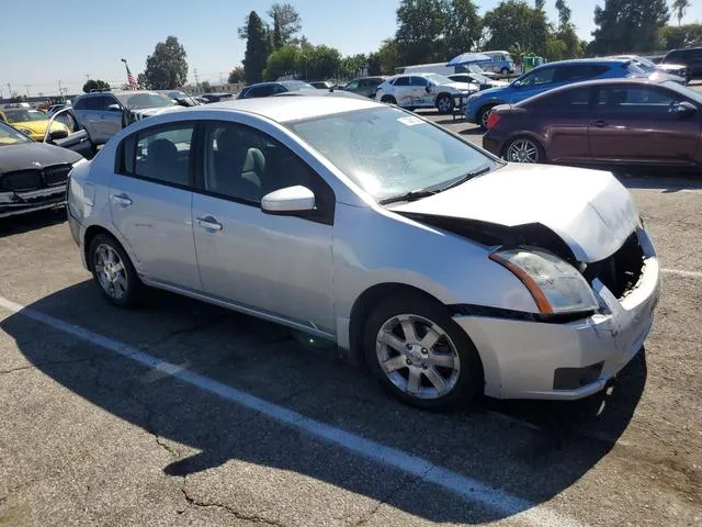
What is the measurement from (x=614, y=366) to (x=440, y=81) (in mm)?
22613

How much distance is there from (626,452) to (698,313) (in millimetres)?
1843

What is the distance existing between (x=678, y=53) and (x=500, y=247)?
33.0 meters

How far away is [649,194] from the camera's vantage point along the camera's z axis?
7.82 meters

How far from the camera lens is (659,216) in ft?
22.1

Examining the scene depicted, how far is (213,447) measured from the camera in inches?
123

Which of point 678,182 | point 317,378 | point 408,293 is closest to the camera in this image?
point 408,293

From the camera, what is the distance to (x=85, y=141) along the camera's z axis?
39.4ft

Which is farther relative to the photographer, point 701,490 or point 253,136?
point 253,136

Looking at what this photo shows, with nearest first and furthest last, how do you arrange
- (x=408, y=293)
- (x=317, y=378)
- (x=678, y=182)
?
(x=408, y=293) < (x=317, y=378) < (x=678, y=182)

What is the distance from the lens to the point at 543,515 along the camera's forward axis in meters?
2.50

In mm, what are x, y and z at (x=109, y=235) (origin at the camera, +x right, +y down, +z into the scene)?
(-1980, -229, 4922)

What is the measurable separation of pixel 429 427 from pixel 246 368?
1376 mm

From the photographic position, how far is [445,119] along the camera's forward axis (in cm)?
2097

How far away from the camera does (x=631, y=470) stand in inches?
107

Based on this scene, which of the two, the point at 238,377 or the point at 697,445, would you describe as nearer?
the point at 697,445

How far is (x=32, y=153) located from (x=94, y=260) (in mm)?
4382

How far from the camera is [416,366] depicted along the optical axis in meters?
3.23

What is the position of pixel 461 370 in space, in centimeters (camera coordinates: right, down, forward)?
(56, 54, 305)

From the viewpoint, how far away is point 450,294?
9.61ft

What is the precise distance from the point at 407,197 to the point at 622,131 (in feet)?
21.5

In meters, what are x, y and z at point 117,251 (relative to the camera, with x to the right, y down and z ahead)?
(-1.89, -0.09, 4.87)
